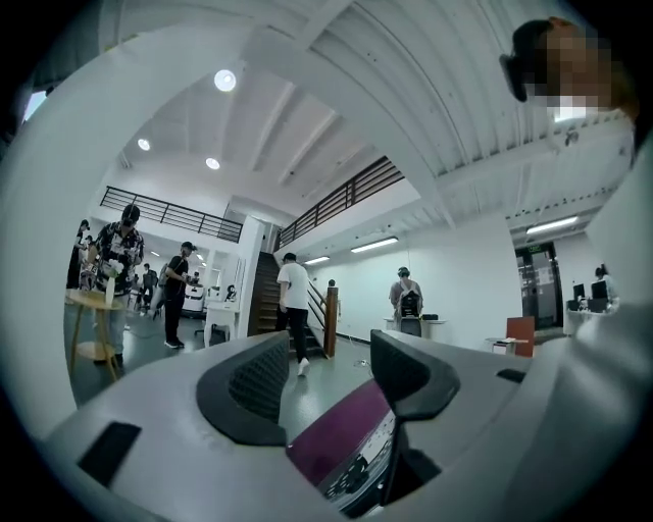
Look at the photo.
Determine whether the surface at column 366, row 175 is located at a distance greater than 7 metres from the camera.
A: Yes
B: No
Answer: B
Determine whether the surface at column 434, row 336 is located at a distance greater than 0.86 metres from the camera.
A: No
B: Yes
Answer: B
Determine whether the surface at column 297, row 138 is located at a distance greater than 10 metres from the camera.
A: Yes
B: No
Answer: B
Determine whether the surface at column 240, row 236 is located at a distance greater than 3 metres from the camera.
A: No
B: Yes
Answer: B
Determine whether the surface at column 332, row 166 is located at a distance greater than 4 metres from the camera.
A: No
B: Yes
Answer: B
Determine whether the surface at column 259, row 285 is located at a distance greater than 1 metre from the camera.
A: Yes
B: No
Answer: A
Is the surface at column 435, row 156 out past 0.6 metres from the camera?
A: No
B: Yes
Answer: B
